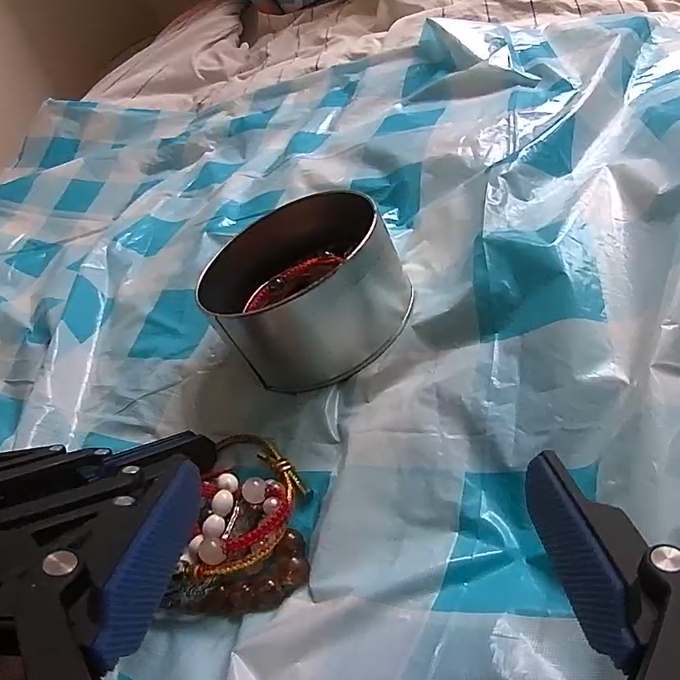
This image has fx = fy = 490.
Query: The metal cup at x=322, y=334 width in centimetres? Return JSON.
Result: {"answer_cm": 8.6}
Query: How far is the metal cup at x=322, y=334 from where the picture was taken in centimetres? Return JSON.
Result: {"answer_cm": 20.9}
